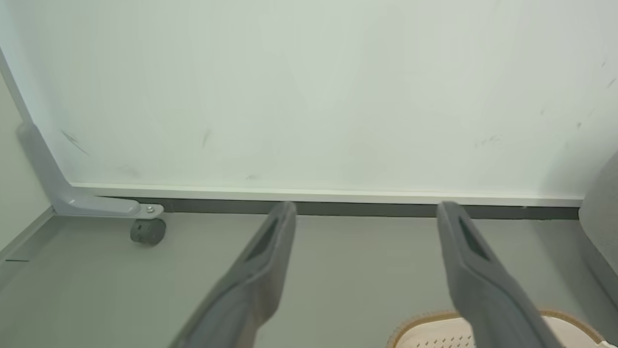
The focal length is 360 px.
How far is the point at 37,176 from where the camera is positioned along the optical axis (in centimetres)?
69.9

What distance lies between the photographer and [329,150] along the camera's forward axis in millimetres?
726

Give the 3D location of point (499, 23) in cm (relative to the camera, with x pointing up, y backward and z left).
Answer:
(26.1, -57.5, -32.6)

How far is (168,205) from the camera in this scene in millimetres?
807

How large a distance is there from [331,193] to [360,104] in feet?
0.674

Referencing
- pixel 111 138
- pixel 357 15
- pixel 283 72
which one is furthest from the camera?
pixel 111 138

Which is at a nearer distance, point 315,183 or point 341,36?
point 341,36

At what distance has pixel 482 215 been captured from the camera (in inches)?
30.56

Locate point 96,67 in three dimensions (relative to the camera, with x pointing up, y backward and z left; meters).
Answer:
(0.184, -0.677, 0.364)

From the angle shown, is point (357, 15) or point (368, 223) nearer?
point (357, 15)

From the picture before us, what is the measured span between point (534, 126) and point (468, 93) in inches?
6.49

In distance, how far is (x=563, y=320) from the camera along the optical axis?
410 mm

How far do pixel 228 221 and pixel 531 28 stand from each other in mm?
700

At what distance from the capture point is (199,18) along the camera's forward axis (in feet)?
2.045

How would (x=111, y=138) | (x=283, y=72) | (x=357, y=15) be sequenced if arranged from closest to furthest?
(x=357, y=15) < (x=283, y=72) < (x=111, y=138)

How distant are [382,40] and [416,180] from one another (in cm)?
29.9

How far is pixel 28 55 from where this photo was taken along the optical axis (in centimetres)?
67.5

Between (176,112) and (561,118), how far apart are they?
0.752 metres

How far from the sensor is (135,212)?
2.403 feet

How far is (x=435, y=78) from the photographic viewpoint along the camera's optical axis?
0.634 metres

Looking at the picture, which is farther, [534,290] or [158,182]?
[158,182]

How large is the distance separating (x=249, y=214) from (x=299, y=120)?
9.93 inches

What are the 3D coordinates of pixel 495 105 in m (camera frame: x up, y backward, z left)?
(0.135, -0.647, -0.361)
